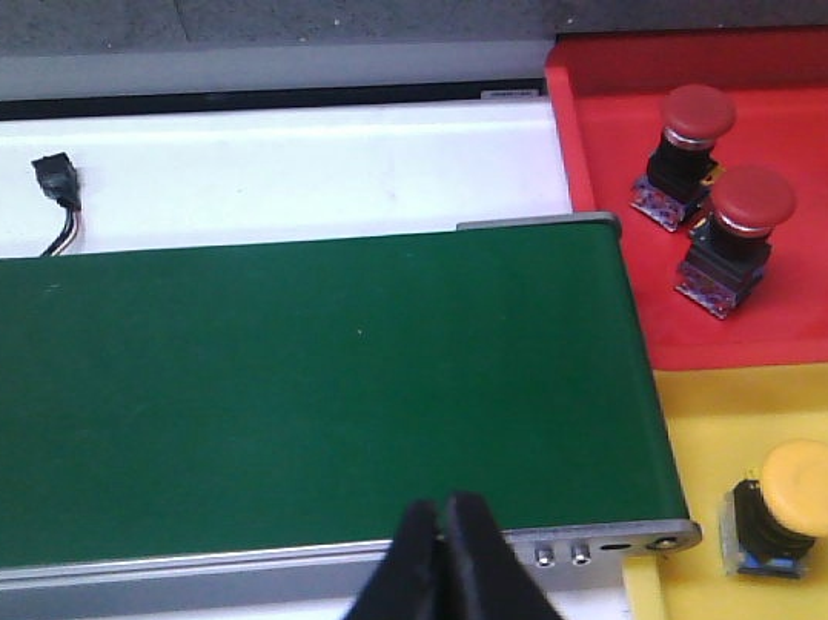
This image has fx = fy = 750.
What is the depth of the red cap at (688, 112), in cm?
37.0
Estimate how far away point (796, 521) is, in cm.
27.4
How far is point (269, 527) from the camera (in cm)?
28.6
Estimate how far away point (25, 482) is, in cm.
29.7
